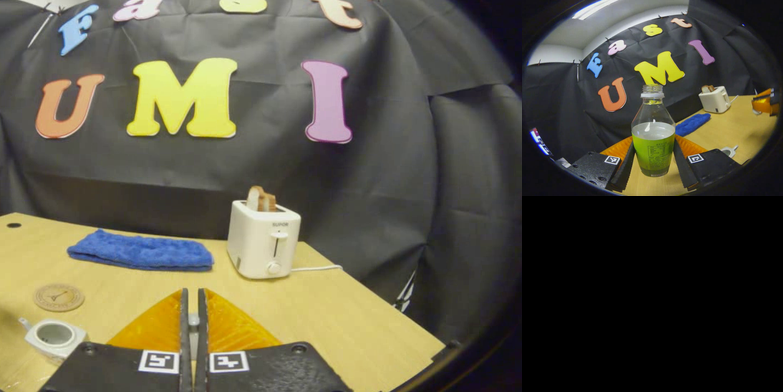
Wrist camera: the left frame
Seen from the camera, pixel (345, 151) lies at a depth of 67cm.
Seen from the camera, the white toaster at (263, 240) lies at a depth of 45cm.
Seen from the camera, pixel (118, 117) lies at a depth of 60cm.
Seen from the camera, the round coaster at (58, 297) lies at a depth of 23cm.
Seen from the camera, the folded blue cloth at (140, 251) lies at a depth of 49cm.
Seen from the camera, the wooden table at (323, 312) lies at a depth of 36cm.
